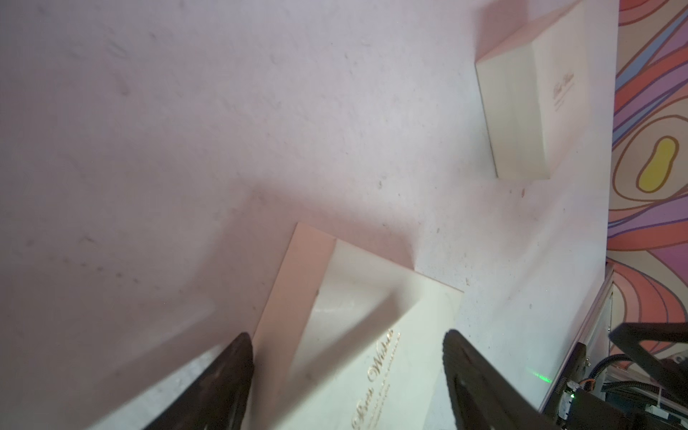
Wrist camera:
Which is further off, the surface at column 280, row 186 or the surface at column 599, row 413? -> The surface at column 599, row 413
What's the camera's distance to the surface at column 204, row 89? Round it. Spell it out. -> Nine centimetres
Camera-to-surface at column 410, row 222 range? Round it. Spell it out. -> Fifteen centimetres
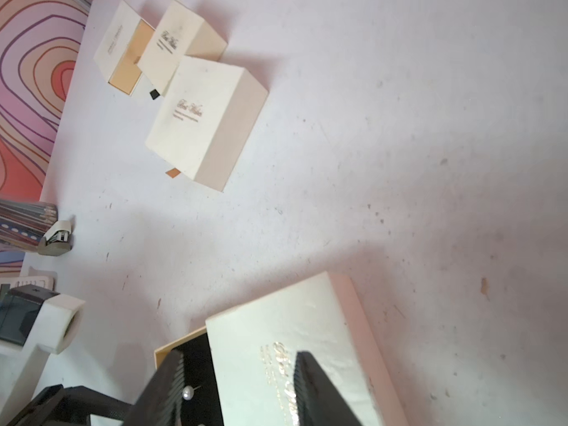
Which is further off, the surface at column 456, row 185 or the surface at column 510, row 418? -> The surface at column 456, row 185
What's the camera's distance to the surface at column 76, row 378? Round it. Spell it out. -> Thirty centimetres
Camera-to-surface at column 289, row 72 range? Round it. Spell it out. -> Twenty-three centimetres
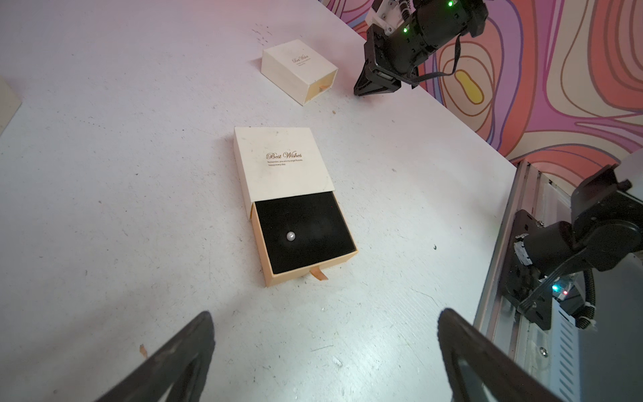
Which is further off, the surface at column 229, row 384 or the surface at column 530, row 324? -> The surface at column 530, row 324
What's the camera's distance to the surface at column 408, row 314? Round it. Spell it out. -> Twenty-four centimetres
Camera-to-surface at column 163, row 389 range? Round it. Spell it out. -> Seven centimetres
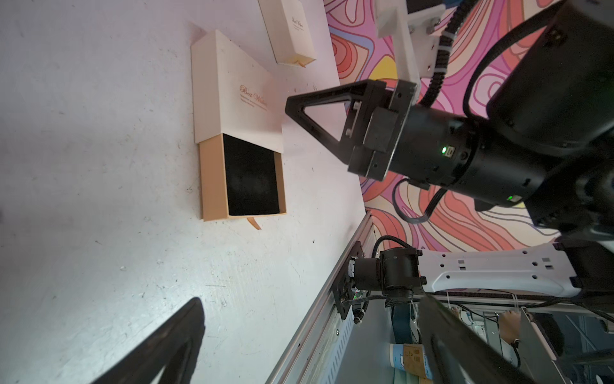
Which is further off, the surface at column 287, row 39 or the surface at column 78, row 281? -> The surface at column 287, row 39
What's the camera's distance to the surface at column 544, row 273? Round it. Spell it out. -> Thirty-two centimetres
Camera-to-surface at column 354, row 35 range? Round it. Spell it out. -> Sixty-six centimetres
